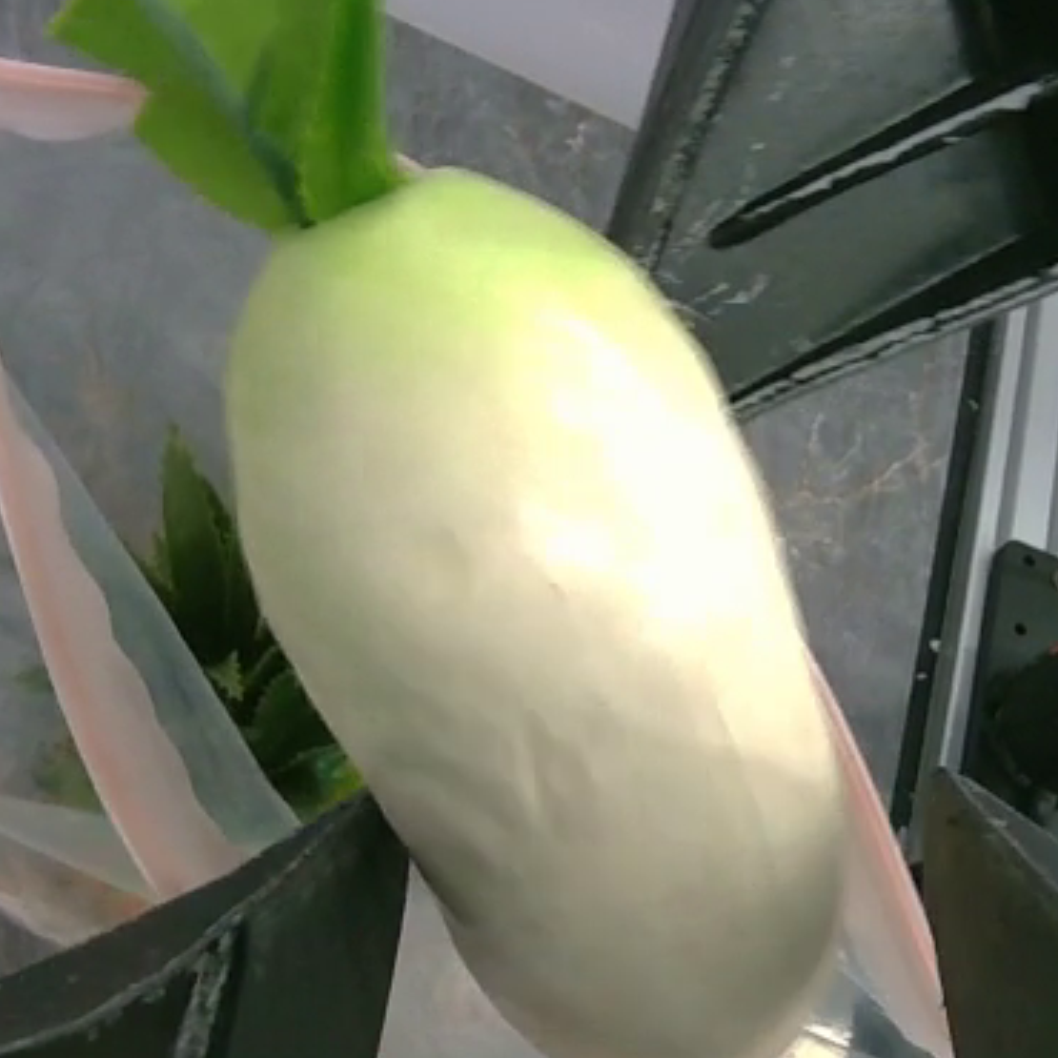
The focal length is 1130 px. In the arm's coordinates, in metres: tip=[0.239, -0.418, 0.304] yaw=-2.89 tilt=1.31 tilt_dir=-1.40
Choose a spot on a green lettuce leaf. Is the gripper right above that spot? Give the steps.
Green lettuce leaf: pixel (255, 70)
Going straight down, the gripper lands at: (664, 807)
Offset right in the picture ≈ -0.056 m
Offset up in the picture ≈ 0.047 m
Picture right, in the arm's axes = (cos(yaw), sin(yaw)) = (cos(-2.89), sin(-2.89)) = (-0.969, -0.249)
Picture up, in the arm's axes = (-sin(yaw), cos(yaw)) = (0.249, -0.969)
Move = offset right × picture right + offset up × picture up = -0.056 × (-0.969, -0.249) + 0.047 × (0.249, -0.969) = (0.066, -0.032) m
Goal = tip + move = (0.239, -0.418) + (0.066, -0.032) = (0.305, -0.450) m
Distance to move = √(0.066² + (-0.032)²) = 0.073 m
Lined up (within 0.02 m)? 0.073 ≥ 0.02, so no
